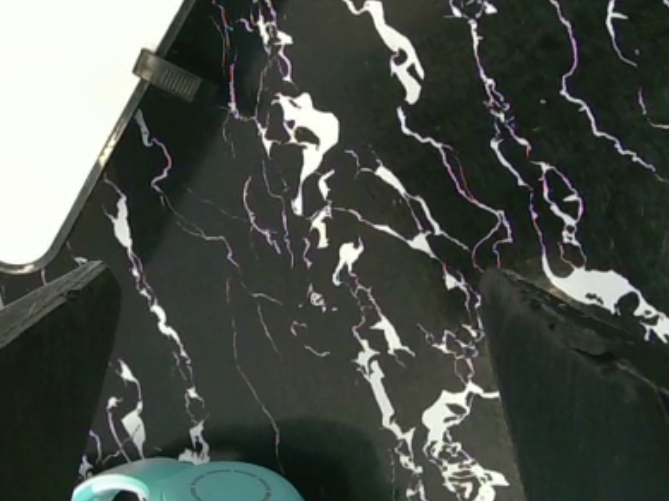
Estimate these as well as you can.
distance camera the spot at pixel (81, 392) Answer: 12.6 cm.
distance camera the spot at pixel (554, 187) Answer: 26.3 cm.
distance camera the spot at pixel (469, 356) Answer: 28.1 cm.
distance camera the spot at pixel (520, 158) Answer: 26.8 cm.
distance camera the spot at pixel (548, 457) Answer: 11.4 cm.
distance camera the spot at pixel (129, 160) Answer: 35.9 cm.
